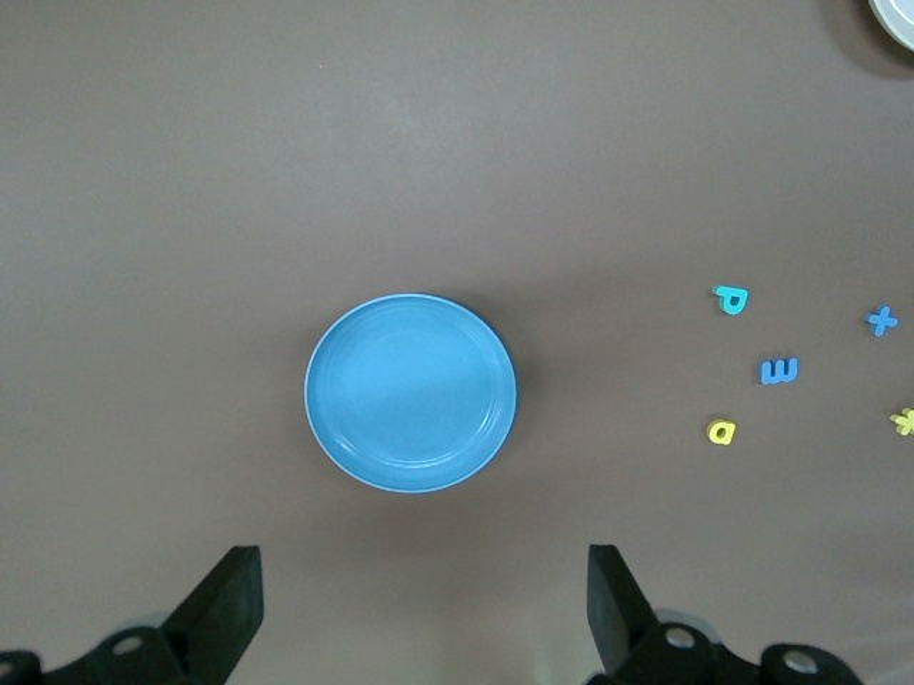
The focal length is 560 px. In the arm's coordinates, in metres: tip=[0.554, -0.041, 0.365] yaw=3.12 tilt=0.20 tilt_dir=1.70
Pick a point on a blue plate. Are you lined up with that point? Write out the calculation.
Blue plate: pixel (410, 388)
Going straight down, the gripper lands at: (437, 306)
Error right in the image ≈ -0.028 m
Error up in the image ≈ -0.083 m
Image right, in the arm's axes = (cos(yaw), sin(yaw)) = (cos(3.12), sin(3.12)) = (-1.000, 0.022)
Image up, in the arm's axes = (-sin(yaw), cos(yaw)) = (-0.022, -1.000)
Move = error right · image right + error up · image up = -0.028 · (-1.000, 0.022) + (-0.083) · (-0.022, -1.000) = (0.030, 0.082) m
New position = tip + move = (0.554, -0.041) + (0.030, 0.082) = (0.584, 0.041) m
Length of the move = √(0.030² + 0.082²) = 0.087 m
Lined up (within 0.02 m)? 0.087 ≥ 0.02, so no
